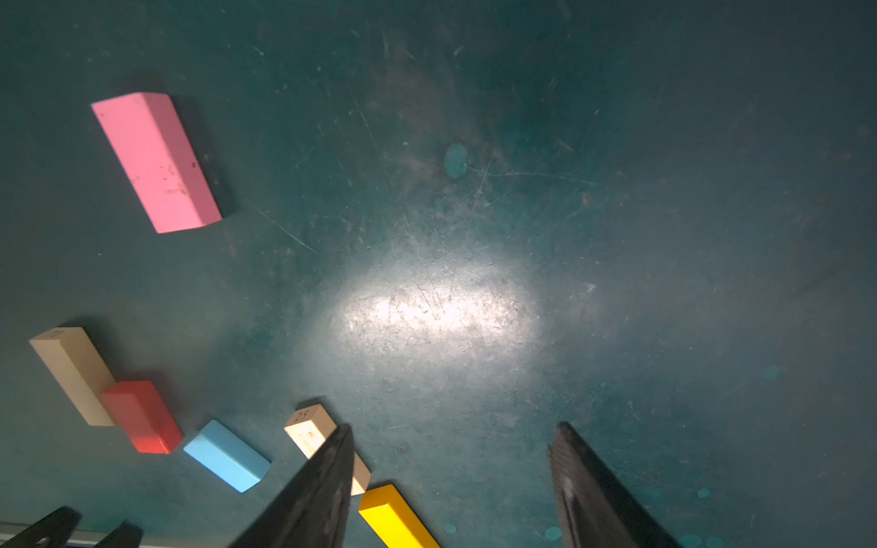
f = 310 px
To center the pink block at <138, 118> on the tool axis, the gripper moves 145 millimeters to the left and 83 millimeters up.
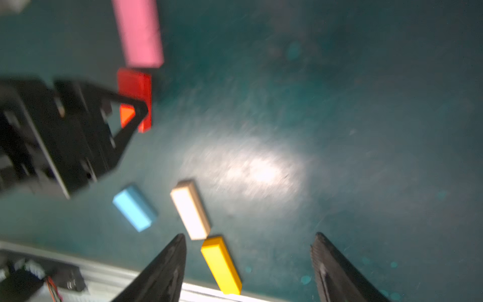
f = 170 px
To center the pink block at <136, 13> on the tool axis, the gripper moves 102 millimeters to the left and 123 millimeters up.
